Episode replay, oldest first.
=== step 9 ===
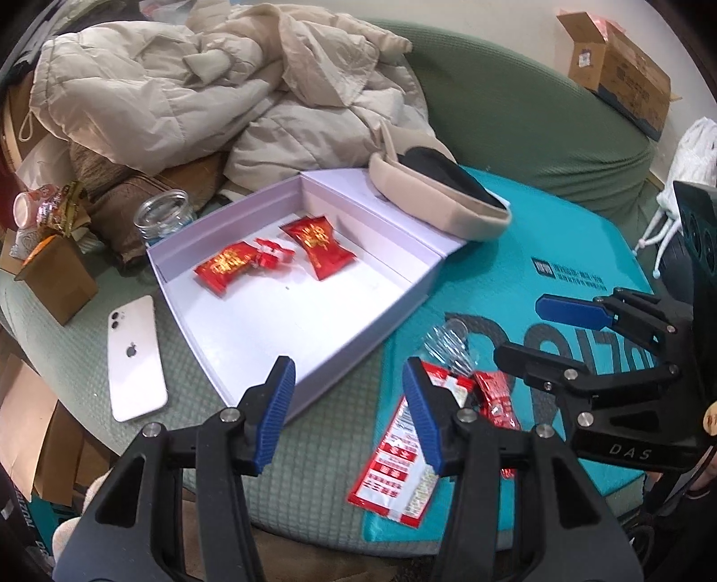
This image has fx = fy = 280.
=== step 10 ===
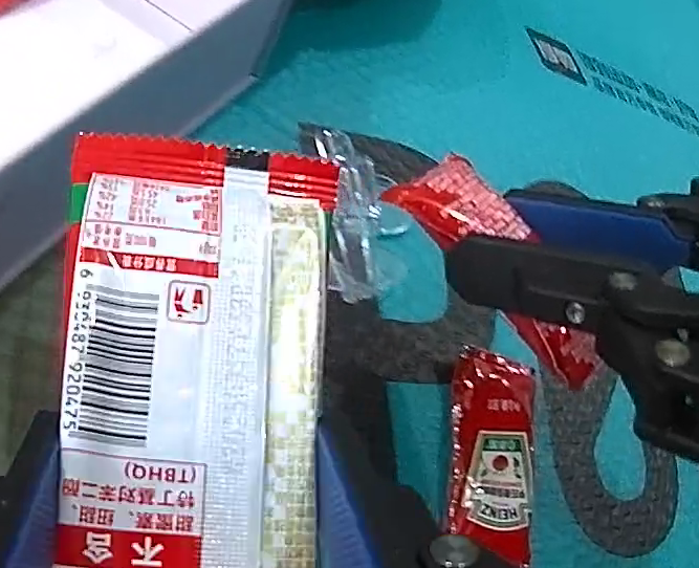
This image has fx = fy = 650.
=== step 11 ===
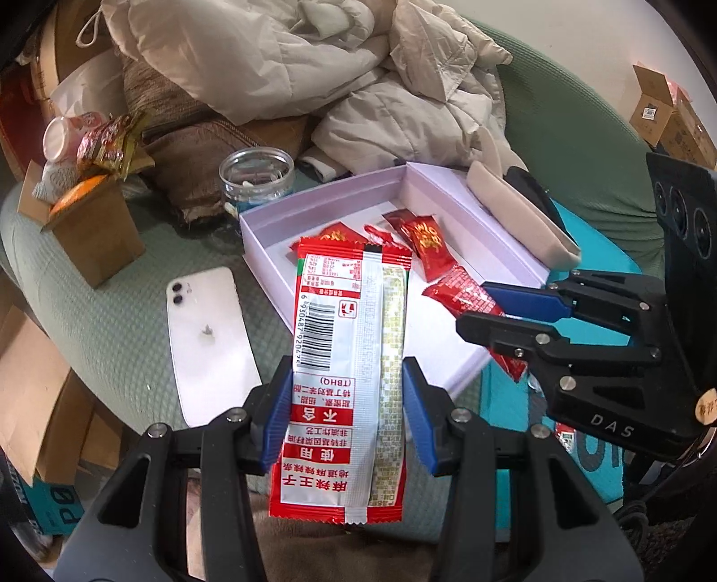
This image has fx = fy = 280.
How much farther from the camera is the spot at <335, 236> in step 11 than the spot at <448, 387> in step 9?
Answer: 2.0 inches
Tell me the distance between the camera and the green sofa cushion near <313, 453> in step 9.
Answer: 7.3 inches
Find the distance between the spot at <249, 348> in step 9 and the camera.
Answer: 9.4 inches
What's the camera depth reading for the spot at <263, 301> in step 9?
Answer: 10.8 inches
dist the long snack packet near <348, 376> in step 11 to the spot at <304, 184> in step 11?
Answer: 12.2 inches
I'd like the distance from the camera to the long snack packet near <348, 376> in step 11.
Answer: 4.3 inches
